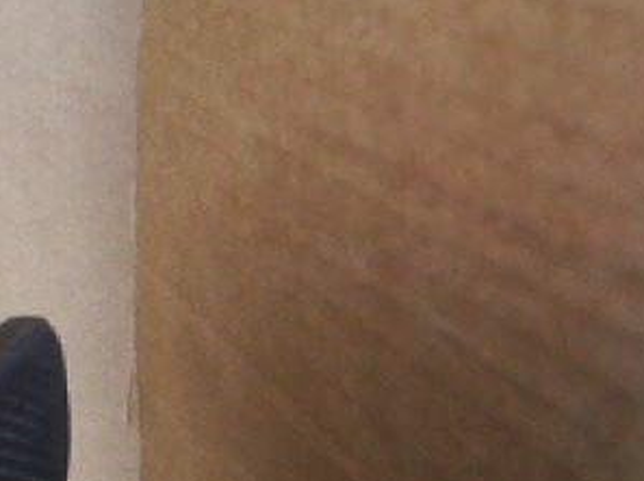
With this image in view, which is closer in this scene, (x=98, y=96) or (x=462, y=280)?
(x=462, y=280)

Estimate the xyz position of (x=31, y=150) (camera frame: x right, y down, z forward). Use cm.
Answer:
(-5.0, -1.6, 18.7)

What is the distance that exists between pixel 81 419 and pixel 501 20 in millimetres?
141

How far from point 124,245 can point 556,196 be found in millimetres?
121

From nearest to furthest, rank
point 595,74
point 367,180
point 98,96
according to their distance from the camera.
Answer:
point 595,74, point 367,180, point 98,96

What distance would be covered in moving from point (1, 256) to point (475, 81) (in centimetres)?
12.9

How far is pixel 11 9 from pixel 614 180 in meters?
0.13

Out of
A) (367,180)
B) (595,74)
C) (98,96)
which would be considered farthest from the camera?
(98,96)

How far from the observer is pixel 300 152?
0.367 ft

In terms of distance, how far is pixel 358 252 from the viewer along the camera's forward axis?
10.5 cm

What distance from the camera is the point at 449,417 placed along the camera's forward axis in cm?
9.7

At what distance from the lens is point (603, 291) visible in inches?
3.11

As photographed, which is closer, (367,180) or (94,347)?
(367,180)

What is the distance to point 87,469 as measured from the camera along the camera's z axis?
0.673 feet

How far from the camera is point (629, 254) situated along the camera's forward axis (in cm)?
7.7

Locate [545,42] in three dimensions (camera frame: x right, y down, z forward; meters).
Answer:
(0.017, -0.015, 0.079)

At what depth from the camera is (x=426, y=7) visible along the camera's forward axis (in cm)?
9.0

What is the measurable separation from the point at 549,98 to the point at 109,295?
128mm

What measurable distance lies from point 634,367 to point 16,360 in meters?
0.06

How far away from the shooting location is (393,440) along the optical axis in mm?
105

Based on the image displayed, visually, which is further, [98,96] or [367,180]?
[98,96]

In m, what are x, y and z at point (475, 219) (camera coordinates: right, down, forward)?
(0.013, -0.002, 0.089)

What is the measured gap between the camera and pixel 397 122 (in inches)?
3.78
